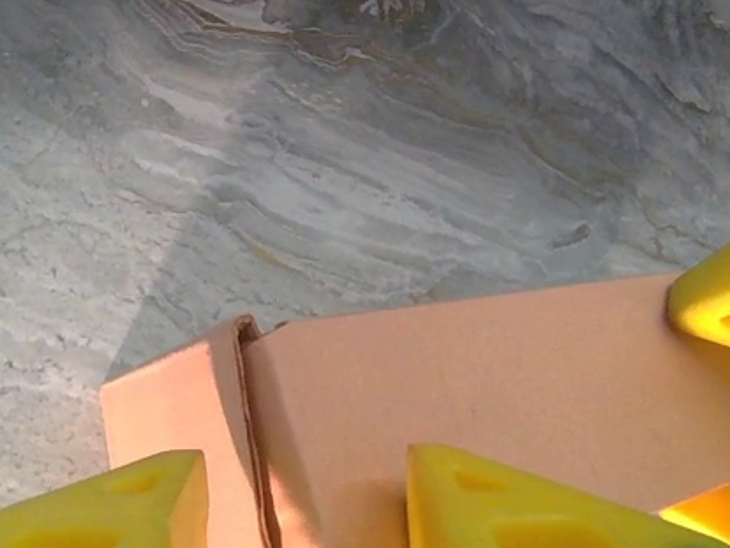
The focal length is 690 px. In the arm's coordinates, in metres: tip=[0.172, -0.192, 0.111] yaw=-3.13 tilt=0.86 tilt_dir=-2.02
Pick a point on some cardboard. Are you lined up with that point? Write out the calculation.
Cardboard: at (570, 385)
Spot straight below the gripper: (293, 485)
Gap right in the picture ≈ 0.054 m
Gap up in the picture ≈ 0.015 m
Picture right, in the arm's axes = (cos(yaw), sin(yaw)) = (cos(-3.13), sin(-3.13)) = (-1.000, -0.012)
Picture up, in the arm's axes = (-sin(yaw), cos(yaw)) = (0.012, -1.000)
Move = gap right × picture right + gap up × picture up = 0.054 × (-1.000, -0.012) + 0.015 × (0.012, -1.000) = (-0.054, -0.016) m
New position = tip + move = (0.172, -0.192) + (-0.054, -0.016) = (0.118, -0.208) m
Distance to move = √((-0.054)² + (-0.016)²) = 0.056 m
Lined up (within 0.02 m)? 0.056 ≥ 0.02, so no
